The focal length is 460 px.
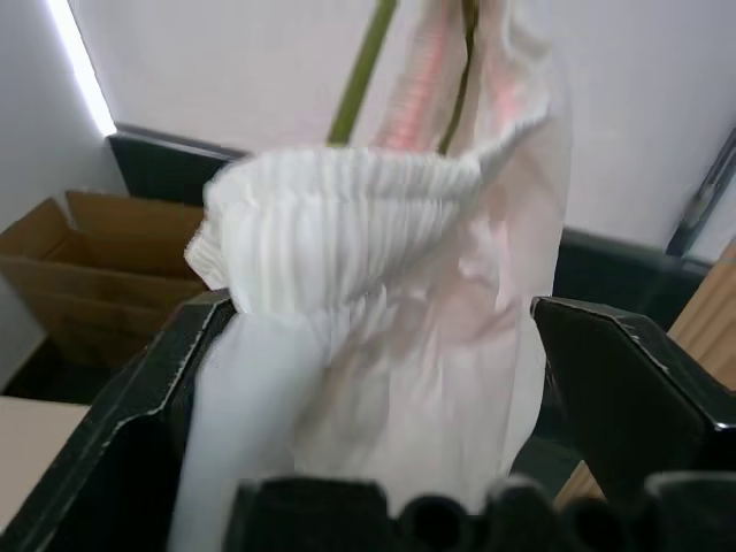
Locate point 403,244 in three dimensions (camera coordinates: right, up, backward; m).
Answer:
(0.007, 0.005, -0.077)

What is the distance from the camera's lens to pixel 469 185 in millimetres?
91

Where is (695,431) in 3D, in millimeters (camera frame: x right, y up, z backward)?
(45, -21, -60)

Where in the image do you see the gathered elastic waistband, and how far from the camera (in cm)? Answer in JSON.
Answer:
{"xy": [346, 219], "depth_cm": 6.9}

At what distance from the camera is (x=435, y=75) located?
130 millimetres

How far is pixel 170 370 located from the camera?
0.062 meters

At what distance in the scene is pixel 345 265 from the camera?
6.9 centimetres

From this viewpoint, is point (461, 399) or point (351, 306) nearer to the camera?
point (351, 306)

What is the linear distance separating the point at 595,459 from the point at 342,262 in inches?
2.26

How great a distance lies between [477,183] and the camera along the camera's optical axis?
0.312 ft

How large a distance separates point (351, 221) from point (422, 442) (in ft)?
0.198

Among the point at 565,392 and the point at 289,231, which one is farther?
the point at 565,392

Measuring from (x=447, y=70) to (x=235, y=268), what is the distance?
96 mm

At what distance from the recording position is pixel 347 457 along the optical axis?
8.4 centimetres

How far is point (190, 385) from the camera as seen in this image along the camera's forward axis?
63 mm

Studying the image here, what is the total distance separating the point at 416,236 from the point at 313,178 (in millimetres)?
21

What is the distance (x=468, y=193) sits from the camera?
91mm

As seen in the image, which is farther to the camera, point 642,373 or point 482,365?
point 482,365
